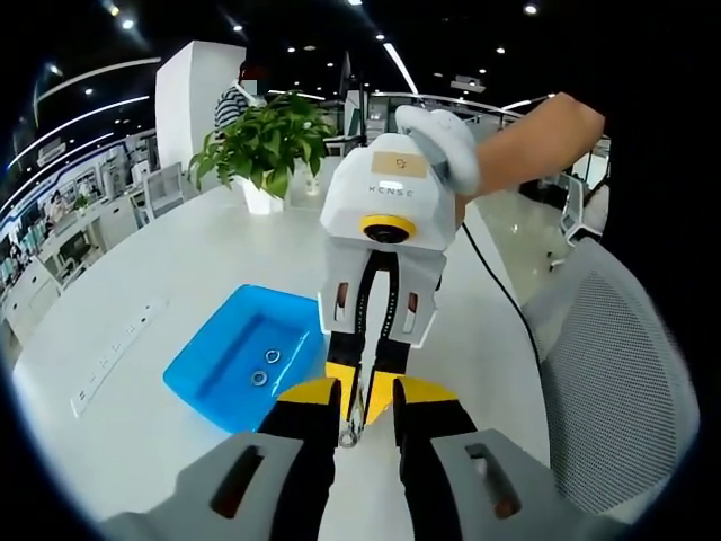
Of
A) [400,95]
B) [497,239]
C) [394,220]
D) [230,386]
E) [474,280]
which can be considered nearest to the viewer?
[394,220]

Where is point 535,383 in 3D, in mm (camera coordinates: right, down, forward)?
(208, 137, 209)

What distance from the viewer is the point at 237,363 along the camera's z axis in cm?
23.5

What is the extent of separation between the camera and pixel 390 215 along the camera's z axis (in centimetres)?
10.2

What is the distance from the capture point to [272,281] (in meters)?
0.37

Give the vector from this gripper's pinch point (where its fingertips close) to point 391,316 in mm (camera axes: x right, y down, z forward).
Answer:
(14, -29, 38)

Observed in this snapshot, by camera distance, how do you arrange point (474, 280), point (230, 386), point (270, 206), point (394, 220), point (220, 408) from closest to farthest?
point (394, 220)
point (220, 408)
point (230, 386)
point (474, 280)
point (270, 206)

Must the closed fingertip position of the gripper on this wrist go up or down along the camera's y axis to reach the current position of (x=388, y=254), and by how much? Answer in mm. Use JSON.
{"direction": "up", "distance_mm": 70}

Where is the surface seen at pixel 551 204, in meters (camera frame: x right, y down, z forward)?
(3.914, -1.388, 3.692)

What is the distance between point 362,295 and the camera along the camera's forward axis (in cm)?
15.8

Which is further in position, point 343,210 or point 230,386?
point 230,386

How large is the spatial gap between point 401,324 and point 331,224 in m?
0.08

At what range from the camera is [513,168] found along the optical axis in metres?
0.18

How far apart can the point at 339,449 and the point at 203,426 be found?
14.4cm

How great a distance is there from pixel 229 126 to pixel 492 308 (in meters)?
0.73

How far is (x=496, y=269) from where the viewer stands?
41.4 cm

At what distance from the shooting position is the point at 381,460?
16.0 centimetres

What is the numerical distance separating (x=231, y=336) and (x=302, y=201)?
55.5 centimetres

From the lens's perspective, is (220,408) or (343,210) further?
(220,408)

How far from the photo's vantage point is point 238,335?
0.26 m

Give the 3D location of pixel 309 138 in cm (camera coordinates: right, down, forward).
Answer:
(-13.3, -32.0, 49.9)

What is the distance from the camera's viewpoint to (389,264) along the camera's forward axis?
169mm

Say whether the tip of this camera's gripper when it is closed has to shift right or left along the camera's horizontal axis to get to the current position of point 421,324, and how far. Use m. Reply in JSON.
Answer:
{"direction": "right", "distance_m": 0.034}

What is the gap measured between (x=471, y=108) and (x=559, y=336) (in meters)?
6.11

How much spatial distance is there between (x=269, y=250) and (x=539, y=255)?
265.5 cm

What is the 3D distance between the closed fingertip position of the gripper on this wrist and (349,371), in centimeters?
3.5

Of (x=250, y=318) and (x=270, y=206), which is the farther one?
(x=270, y=206)
